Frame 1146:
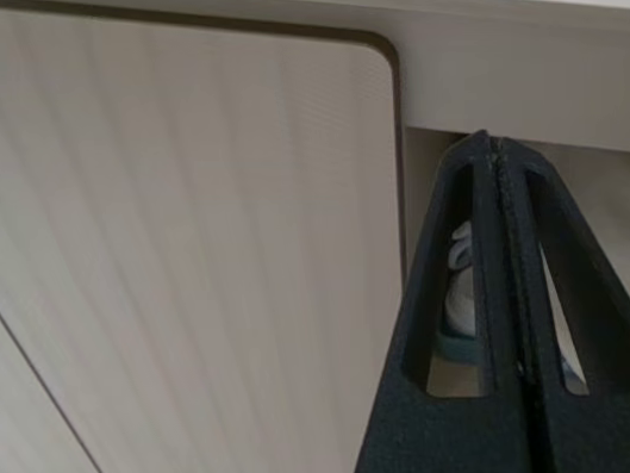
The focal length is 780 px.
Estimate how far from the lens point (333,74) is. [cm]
The camera is 47.2 cm from point (333,74).
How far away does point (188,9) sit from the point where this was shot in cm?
It's about 48.5 cm away.
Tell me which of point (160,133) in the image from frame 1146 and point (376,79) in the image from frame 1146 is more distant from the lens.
My answer is point (160,133) in the image from frame 1146.
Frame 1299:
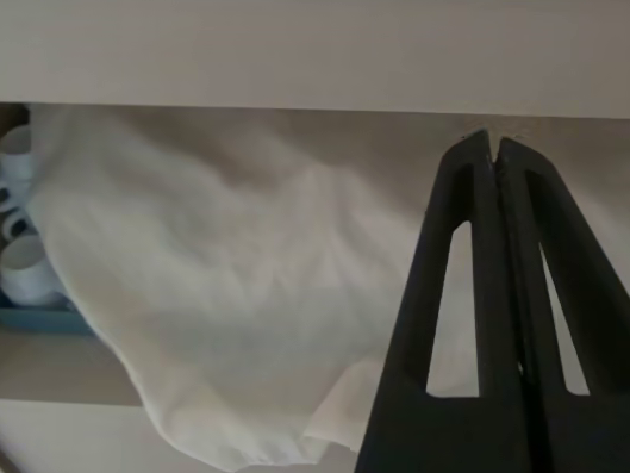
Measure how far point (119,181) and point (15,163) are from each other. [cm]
Best guess: 13.0 cm.
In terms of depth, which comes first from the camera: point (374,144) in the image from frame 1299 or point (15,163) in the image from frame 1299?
The nearer one is point (374,144) in the image from frame 1299.
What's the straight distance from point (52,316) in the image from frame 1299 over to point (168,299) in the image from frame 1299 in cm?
Approximately 15.0 cm.
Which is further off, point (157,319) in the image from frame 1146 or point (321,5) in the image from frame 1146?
Point (157,319) in the image from frame 1146.
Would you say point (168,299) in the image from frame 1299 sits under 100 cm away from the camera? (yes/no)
Yes
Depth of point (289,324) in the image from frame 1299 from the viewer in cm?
Somewhere near 78.5 cm.
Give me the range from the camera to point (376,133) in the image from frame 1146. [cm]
It's about 49.7 cm away.
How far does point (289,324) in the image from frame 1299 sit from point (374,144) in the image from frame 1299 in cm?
Close to 20.4 cm.
